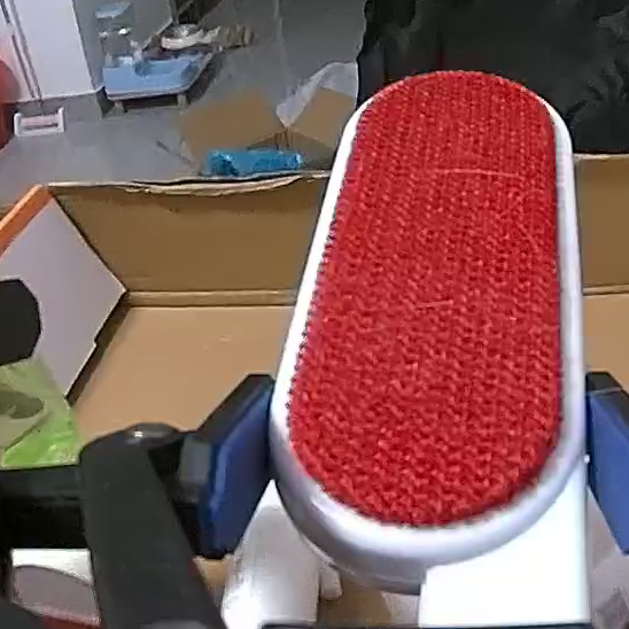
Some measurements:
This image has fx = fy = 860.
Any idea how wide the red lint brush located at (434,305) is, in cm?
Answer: 4.7 cm, roughly.
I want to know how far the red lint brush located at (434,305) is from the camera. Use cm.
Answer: 13.8 cm from the camera.
